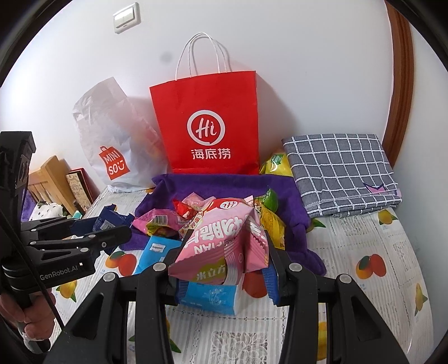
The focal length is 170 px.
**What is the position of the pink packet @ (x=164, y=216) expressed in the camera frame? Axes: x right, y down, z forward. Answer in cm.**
(-11.2, 4.7, 28.9)

